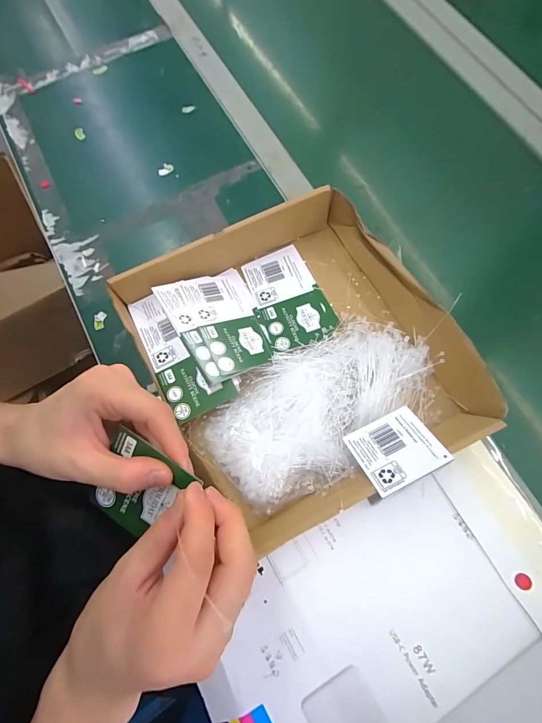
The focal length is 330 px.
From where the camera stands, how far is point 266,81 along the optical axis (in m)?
1.608

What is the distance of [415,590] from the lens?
11.40 inches

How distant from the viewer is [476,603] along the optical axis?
0.282m

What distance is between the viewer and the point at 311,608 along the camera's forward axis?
28.5 cm

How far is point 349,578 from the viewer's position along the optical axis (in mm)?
293

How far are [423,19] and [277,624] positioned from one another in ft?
2.781

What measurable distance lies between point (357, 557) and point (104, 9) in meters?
0.920

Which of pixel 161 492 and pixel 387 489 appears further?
pixel 387 489

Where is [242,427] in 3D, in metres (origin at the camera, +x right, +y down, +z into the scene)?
(-0.027, 0.068, 0.317)

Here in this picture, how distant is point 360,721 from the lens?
0.831ft

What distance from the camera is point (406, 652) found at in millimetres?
270

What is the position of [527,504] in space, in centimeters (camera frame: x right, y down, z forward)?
(25.6, 14.5, 31.1)

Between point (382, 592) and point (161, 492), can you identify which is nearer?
point (161, 492)

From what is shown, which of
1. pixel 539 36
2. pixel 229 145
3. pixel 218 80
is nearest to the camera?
pixel 229 145

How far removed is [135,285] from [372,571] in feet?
1.250

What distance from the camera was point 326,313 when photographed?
1.259 ft

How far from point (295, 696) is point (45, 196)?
63.6 cm

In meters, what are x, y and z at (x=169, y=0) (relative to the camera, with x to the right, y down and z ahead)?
(-0.171, -0.602, 0.619)

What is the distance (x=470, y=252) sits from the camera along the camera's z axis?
70.9 cm

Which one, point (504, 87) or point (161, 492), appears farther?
point (504, 87)

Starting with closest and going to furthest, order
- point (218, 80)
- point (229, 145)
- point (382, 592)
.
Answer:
point (382, 592)
point (229, 145)
point (218, 80)

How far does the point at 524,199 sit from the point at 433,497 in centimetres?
50.2

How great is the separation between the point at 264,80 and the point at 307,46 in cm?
70.4
